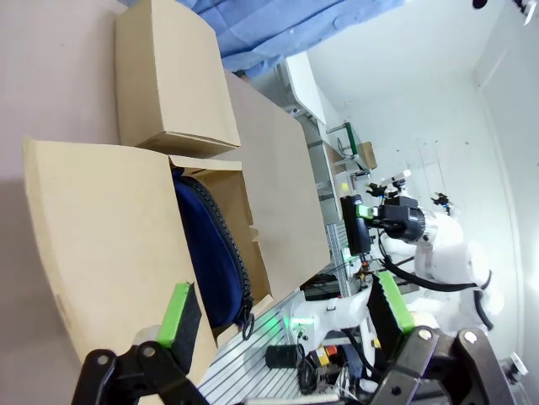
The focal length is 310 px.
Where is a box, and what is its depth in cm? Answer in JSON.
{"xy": [102, 219], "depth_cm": 22.0}
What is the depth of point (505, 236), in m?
2.775
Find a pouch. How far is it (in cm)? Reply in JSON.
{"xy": [211, 254], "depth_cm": 37.0}
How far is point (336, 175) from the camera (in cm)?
223.6
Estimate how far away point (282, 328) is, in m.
0.980
